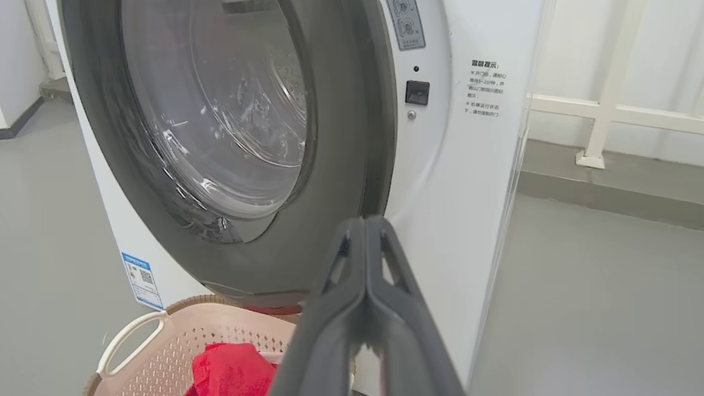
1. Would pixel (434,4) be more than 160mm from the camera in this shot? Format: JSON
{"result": true}
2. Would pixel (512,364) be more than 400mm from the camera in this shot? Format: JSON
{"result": true}
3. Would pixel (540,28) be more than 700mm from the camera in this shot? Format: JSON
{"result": false}
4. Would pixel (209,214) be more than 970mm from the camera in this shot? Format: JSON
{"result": false}
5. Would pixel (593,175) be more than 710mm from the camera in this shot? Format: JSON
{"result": true}
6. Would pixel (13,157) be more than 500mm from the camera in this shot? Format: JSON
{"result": true}
